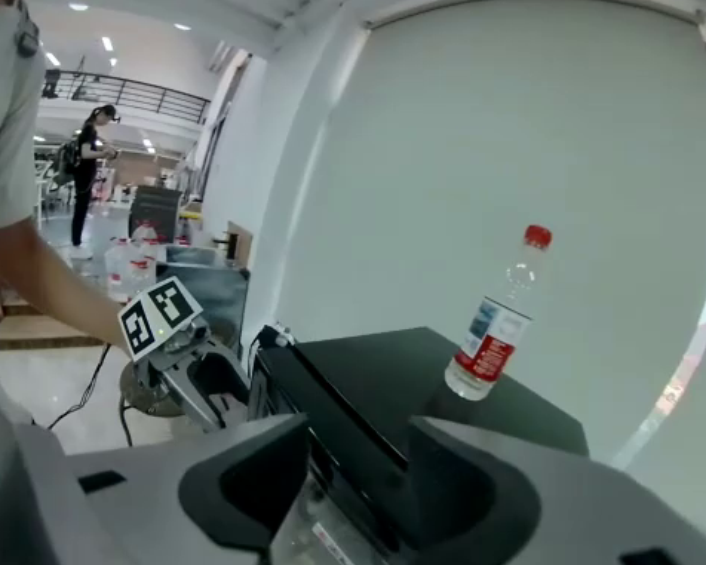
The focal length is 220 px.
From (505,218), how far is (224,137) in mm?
3220

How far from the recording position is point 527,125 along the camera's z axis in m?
0.54

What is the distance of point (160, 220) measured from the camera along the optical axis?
1.87 meters

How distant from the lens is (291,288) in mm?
1383

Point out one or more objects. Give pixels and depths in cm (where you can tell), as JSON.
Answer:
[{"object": "fridge", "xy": [410, 371], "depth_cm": 27.9}, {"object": "bottle", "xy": [488, 326], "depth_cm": 23.3}, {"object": "person", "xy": [83, 150]}]

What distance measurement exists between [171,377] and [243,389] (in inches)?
4.07

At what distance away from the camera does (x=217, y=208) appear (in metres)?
2.16

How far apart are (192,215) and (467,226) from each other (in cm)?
335.9

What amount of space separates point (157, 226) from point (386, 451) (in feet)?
8.89

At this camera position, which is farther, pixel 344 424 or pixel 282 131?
pixel 282 131

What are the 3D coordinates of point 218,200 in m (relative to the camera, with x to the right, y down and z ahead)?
(-1.412, -0.887, 2.140)

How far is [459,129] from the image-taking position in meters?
0.70

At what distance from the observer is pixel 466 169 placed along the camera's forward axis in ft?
2.26

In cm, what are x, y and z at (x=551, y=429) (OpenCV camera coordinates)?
(29.6, 21.0, 22.1)

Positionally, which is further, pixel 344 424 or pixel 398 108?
pixel 398 108

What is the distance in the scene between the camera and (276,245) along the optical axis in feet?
4.40

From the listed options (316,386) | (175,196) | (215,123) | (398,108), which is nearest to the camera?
(316,386)

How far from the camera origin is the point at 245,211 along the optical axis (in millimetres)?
1471
